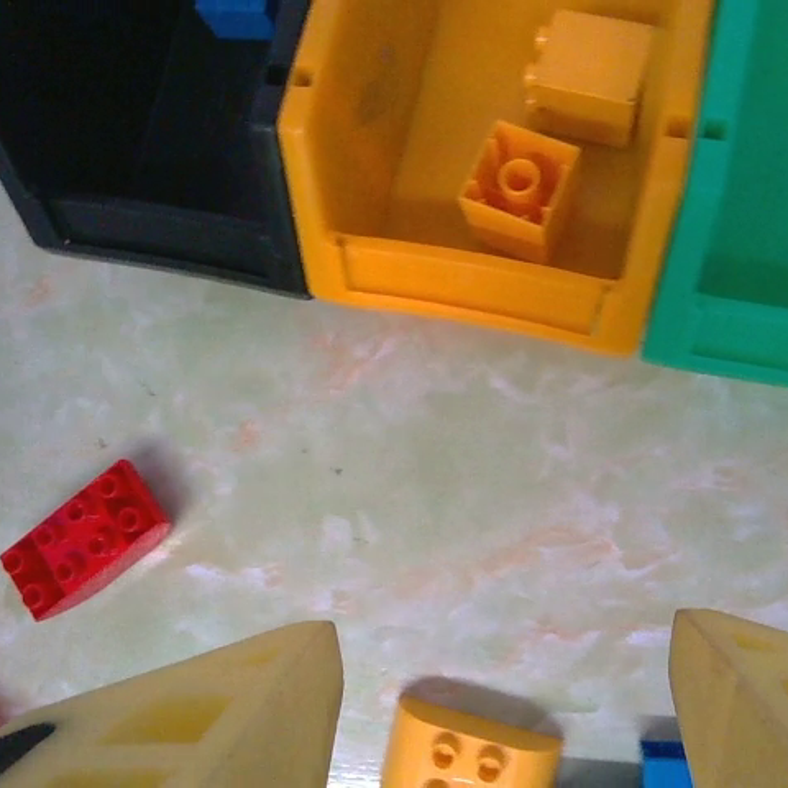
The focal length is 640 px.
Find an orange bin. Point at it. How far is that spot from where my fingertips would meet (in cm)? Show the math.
Where the fingertips would meet: pixel (504, 645), depth ≈ 9.3 cm
Orange bin: pixel (401, 86), depth ≈ 25.2 cm
Ahead = object depth − fingertip depth = 25.2 − 9.3 = 15.9 cm
Right of the fingertips ≈ -3.8 cm
Down from the fingertips ≈ -15.9 cm
Distance = √(ahead² + right² + down²) = √(15.9² + (-3.8)² + (-15.9)²) = 22.8 cm
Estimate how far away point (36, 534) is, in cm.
24.7
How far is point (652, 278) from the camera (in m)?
0.20
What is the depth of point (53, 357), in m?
0.28
